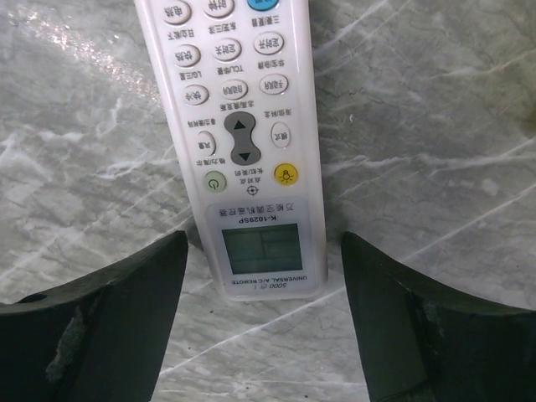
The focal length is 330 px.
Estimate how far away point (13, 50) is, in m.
0.121
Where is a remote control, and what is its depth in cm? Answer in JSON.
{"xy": [231, 60], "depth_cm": 9.7}
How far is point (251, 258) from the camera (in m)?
0.132
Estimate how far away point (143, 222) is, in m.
0.154
